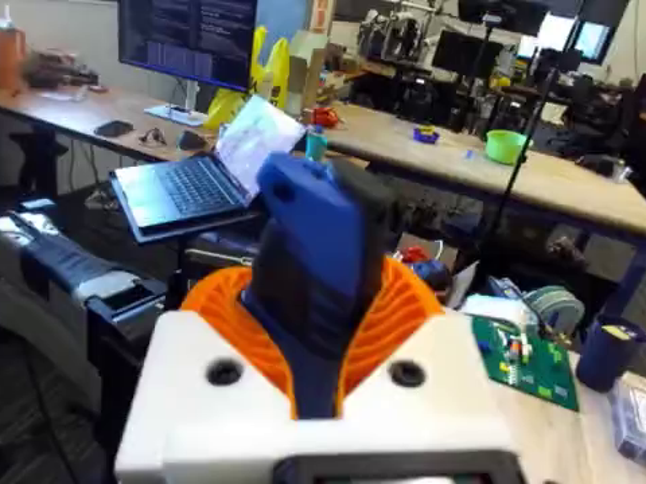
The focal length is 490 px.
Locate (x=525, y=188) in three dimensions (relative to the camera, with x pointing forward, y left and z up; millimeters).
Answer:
(2074, -835, 221)

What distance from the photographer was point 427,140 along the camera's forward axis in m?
2.45

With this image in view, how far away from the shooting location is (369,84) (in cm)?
467.6

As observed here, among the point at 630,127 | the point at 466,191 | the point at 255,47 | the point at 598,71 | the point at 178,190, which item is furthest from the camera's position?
the point at 598,71

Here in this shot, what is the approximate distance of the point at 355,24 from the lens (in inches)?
216.93

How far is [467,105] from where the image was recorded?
455.8 cm

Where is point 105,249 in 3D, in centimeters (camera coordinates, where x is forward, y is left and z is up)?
(240.0, 108.0, -3.7)

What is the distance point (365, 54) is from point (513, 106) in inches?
82.47

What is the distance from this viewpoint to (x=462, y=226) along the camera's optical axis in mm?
2878

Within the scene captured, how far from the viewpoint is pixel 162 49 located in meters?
1.93

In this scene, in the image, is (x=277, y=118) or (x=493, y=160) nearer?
(x=277, y=118)

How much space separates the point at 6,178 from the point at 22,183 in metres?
0.08

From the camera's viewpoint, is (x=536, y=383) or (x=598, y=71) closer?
(x=536, y=383)

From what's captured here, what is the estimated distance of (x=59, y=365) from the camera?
0.46 m

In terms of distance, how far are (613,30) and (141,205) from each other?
6822mm

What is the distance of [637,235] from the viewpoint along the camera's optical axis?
1922 millimetres

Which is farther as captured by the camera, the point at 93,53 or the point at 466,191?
the point at 93,53

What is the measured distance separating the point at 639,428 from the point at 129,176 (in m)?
1.07

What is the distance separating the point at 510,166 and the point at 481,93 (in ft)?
8.62

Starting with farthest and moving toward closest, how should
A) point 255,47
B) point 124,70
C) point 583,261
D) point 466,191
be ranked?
point 124,70
point 583,261
point 466,191
point 255,47

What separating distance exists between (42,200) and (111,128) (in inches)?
52.32

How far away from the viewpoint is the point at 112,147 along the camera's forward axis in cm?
161.7

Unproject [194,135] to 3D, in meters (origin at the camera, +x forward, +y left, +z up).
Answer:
(1.755, 0.465, 0.388)
